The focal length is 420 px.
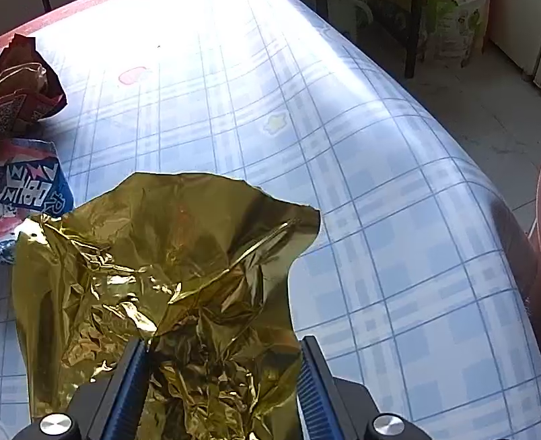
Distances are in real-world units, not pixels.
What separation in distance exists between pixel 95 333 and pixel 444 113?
1.353 metres

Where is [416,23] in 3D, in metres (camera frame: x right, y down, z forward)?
(0.492, -0.638, 1.193)

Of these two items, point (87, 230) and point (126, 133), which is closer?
point (87, 230)

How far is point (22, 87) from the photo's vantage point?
0.860ft

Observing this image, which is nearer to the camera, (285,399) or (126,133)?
(285,399)

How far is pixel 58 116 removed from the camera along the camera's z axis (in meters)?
0.306

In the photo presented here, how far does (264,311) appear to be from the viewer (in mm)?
114

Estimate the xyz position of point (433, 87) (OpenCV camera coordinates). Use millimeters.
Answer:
(577, -458, 1319)

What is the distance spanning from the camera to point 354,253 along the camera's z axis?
0.180 meters

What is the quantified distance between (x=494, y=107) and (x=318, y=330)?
4.535ft

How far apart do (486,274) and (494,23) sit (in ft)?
5.407

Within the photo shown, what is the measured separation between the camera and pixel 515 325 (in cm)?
13.2

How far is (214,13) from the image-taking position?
34.9 cm

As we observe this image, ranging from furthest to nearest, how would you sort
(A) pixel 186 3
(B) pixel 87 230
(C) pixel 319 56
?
(A) pixel 186 3 > (C) pixel 319 56 > (B) pixel 87 230

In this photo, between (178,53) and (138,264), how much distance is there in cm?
25.3

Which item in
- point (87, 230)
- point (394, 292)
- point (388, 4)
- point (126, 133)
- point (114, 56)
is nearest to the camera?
point (87, 230)

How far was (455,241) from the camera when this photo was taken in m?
0.156

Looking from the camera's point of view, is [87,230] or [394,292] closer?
[87,230]

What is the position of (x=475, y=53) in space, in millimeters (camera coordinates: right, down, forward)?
(810, -643, 1377)

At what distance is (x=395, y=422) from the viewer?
76mm

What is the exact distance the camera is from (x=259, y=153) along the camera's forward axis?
23.9cm

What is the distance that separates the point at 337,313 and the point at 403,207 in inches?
2.12

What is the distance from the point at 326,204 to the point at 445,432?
117 mm
